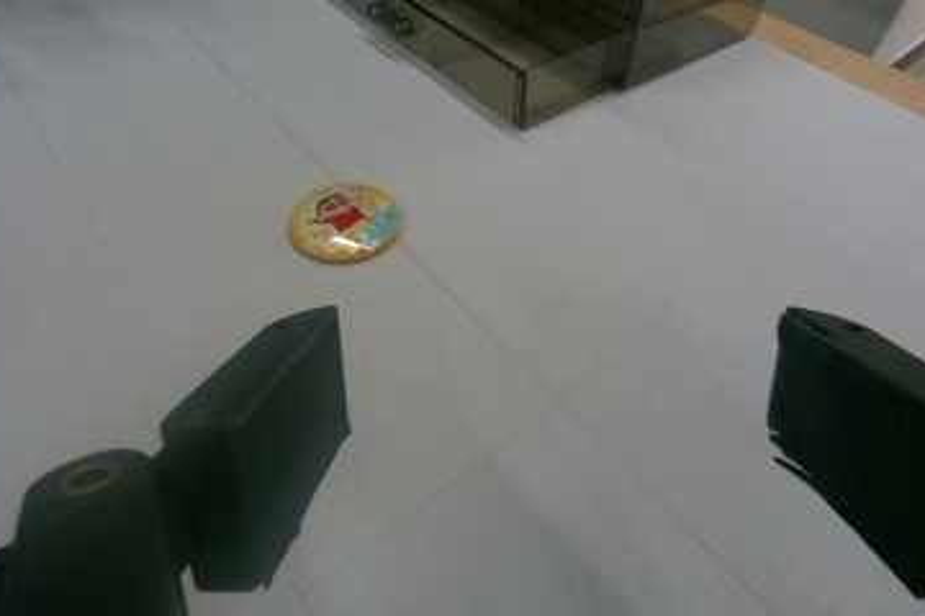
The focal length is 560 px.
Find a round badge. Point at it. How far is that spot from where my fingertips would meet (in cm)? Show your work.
Where the fingertips would meet: pixel (552, 339), depth ~ 11.2 cm
Round badge: pixel (343, 219), depth ~ 22.5 cm
Ahead = object depth - fingertip depth = 22.5 - 11.2 = 11.3 cm
Right of the fingertips ~ -7.5 cm
Down from the fingertips ~ -4.2 cm
Straight-line distance = sqrt(ahead**2 + right**2 + down**2) = sqrt(11.3**2 + (-7.5)**2 + (-4.2)**2) = 14.2 cm
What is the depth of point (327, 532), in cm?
15.5
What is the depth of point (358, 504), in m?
0.160
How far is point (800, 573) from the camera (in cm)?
15.6
